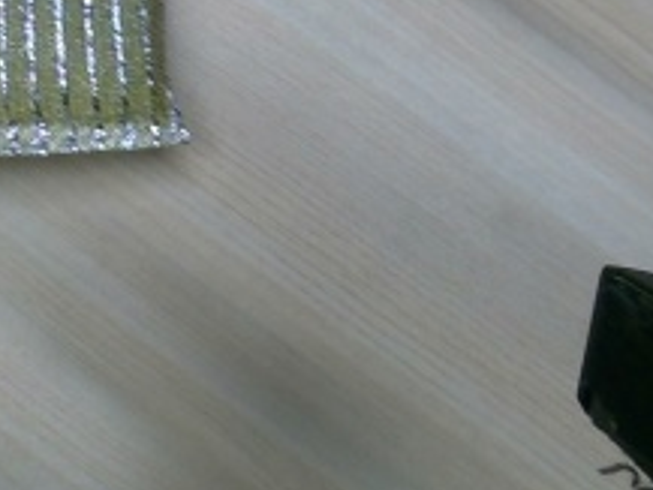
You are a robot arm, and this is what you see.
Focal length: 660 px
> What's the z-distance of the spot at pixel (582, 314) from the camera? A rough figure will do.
16 centimetres
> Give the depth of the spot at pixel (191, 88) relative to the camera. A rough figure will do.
16 centimetres
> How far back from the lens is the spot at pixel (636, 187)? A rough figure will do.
17 centimetres
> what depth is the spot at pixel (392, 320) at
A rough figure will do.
16 centimetres
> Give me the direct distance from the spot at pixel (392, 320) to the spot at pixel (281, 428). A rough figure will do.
4 centimetres
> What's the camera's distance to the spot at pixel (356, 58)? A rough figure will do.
16 centimetres
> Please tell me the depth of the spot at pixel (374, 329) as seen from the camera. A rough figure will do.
16 centimetres
